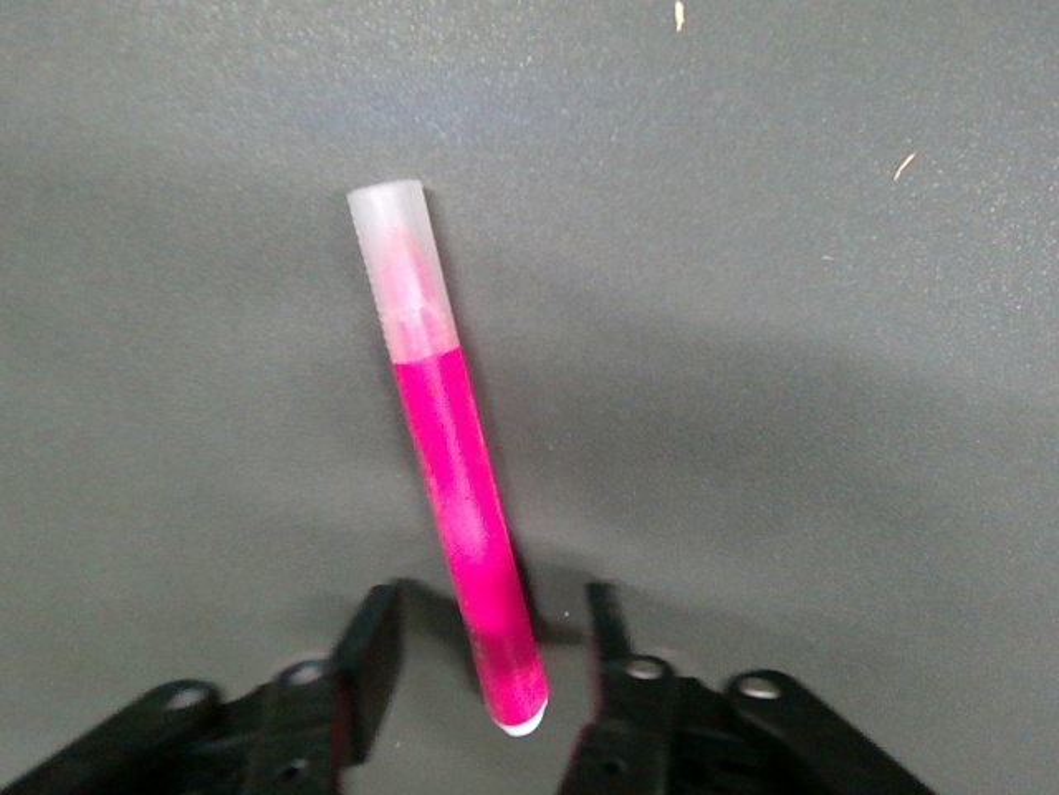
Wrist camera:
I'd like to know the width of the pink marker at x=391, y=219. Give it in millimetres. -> Around 15 millimetres
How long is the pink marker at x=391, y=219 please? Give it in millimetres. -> Around 131 millimetres
